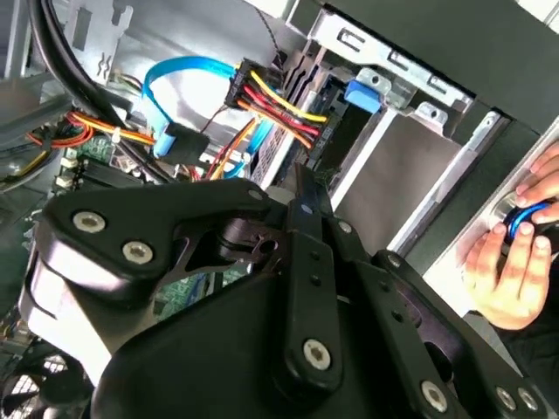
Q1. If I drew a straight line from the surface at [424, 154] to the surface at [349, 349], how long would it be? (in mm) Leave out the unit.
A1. 186

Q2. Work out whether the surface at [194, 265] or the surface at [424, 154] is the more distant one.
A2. surface at [424, 154]

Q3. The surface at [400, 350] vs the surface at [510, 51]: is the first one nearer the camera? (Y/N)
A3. Y.

